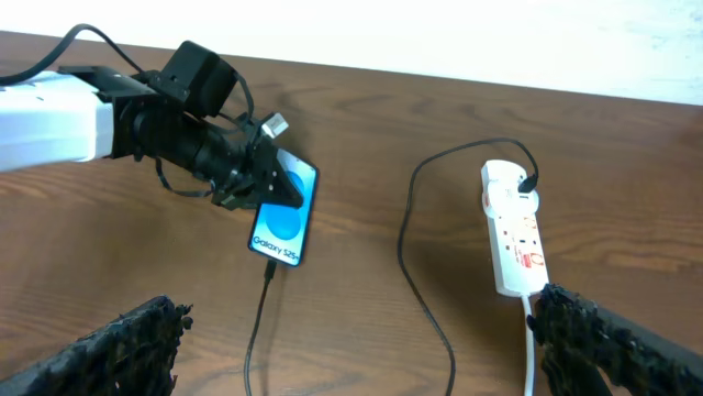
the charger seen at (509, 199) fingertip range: 18 inches
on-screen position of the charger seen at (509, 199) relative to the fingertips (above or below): above
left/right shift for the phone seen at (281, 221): 4 inches left
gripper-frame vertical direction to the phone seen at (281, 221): down
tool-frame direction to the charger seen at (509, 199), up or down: down
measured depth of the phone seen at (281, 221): 18 inches
